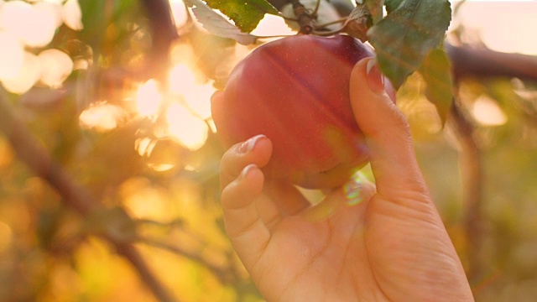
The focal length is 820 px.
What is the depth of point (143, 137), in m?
0.564
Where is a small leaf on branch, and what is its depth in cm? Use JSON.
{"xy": [438, 81], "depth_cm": 37.6}
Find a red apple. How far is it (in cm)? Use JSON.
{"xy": [297, 107], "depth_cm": 38.9}
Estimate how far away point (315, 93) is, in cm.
38.7
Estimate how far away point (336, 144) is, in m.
0.400
